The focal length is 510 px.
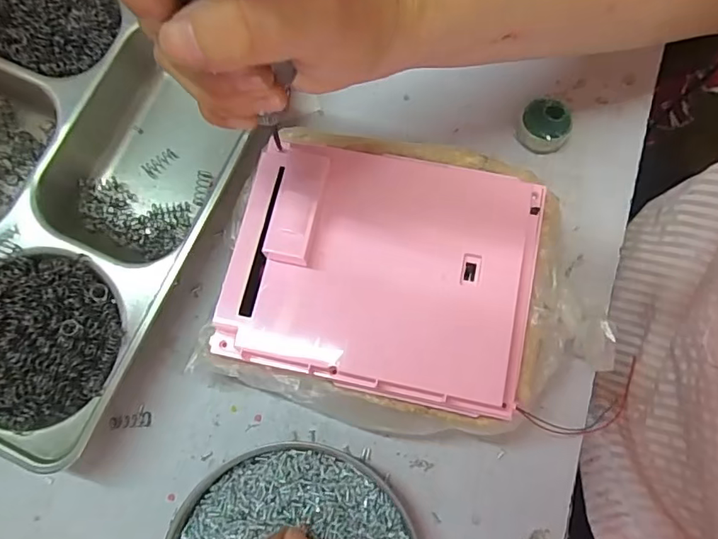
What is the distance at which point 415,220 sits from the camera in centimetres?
26.7

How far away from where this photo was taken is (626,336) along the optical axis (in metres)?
0.356

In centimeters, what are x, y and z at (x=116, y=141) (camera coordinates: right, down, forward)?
(-16.6, -8.7, 34.6)

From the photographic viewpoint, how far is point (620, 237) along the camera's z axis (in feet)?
1.053

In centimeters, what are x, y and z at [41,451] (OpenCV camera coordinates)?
(-16.7, 9.6, 26.7)

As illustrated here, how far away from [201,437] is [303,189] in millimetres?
162

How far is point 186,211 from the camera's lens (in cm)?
32.8

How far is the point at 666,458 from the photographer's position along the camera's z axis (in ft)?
0.978

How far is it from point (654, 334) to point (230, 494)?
11.15 inches

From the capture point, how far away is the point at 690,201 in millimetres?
332

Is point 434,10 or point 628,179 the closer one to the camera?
point 434,10

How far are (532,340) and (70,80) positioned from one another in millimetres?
317

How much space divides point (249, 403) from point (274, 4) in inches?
8.93

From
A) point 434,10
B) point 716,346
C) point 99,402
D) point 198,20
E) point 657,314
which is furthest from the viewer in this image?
point 657,314

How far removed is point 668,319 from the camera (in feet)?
1.074

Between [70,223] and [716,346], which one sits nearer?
[716,346]

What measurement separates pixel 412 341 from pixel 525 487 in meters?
0.118

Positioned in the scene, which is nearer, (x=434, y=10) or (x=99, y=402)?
(x=434, y=10)

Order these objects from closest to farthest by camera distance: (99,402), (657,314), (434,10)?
(434,10)
(99,402)
(657,314)

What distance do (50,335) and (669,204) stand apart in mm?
397

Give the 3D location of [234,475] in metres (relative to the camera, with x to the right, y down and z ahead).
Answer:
(-0.069, 0.114, 0.281)

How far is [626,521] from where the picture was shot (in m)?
0.340

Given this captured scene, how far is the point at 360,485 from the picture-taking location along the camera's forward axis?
27.9cm
